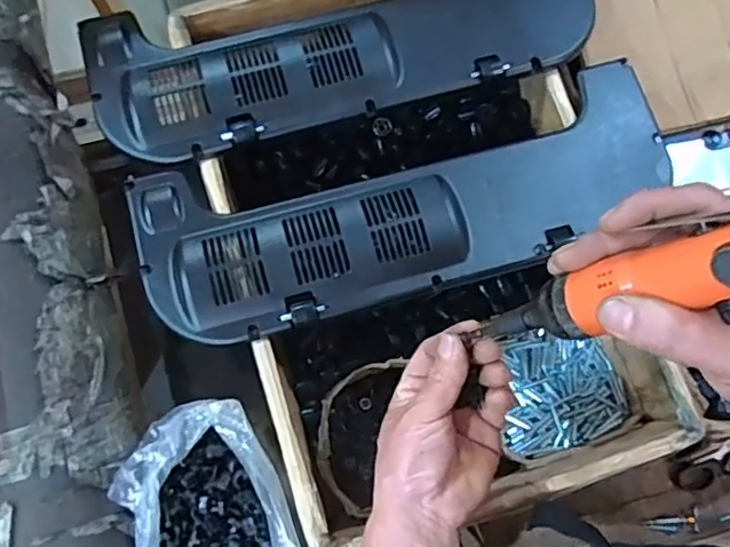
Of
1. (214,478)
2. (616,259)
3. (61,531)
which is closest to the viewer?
(616,259)

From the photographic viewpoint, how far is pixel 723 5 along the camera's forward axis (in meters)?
0.697

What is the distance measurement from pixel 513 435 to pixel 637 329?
35.8cm

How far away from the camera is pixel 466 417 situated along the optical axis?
0.491 meters

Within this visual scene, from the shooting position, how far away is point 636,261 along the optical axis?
1.111 feet

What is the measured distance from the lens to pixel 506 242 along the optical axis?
56.8cm

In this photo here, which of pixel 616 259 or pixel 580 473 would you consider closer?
pixel 616 259

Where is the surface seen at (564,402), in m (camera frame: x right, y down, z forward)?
(0.202, 0.130, 0.658)

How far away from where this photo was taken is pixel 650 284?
331 mm

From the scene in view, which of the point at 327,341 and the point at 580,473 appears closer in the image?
the point at 580,473

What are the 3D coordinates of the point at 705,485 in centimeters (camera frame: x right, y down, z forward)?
(39.0, 24.3, 74.6)

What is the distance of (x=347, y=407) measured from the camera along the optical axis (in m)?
0.674

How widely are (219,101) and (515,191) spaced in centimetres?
27.7

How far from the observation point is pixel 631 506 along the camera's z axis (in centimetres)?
74.8

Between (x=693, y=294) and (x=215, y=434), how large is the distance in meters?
0.398

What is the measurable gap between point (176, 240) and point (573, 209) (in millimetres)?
349

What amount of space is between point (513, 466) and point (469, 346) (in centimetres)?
22.5

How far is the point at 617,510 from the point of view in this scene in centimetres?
74.4

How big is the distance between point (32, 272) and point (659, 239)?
1.603 feet

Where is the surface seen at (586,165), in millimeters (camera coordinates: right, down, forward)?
(200, -98, 587)

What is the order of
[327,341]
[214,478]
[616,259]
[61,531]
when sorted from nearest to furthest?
[616,259] < [61,531] < [214,478] < [327,341]

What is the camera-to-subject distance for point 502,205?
580 millimetres
